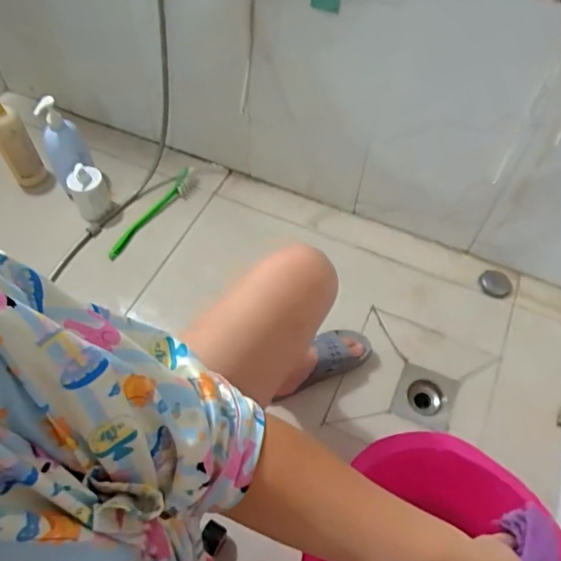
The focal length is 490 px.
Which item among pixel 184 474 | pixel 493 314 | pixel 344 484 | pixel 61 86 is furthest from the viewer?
pixel 61 86

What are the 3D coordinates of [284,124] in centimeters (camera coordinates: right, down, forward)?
(0.9, -38.1, 120.1)

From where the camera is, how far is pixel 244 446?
366 millimetres

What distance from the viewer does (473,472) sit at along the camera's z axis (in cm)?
77.6

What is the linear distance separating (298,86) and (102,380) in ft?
3.230

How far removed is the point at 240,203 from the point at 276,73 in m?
0.361

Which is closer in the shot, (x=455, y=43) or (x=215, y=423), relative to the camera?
(x=215, y=423)

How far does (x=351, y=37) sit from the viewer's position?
3.166ft

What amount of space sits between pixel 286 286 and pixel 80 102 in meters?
1.193

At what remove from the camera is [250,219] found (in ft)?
4.376

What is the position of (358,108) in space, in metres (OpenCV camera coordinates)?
(0.174, -0.385, 1.098)

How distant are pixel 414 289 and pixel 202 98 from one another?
2.364 feet

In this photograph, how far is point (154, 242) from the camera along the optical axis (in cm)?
123.3

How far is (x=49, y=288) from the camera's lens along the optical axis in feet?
0.961

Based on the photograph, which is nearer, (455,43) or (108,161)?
(455,43)

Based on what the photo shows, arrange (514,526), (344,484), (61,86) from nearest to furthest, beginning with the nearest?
1. (344,484)
2. (514,526)
3. (61,86)

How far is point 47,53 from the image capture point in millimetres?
1364

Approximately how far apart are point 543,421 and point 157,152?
3.967 ft

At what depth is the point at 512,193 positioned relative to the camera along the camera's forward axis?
109.5cm

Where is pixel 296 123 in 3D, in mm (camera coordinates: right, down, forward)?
(39, -377, 1184)

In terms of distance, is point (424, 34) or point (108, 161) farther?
point (108, 161)

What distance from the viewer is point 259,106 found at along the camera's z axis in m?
1.199

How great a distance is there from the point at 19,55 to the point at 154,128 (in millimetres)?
425
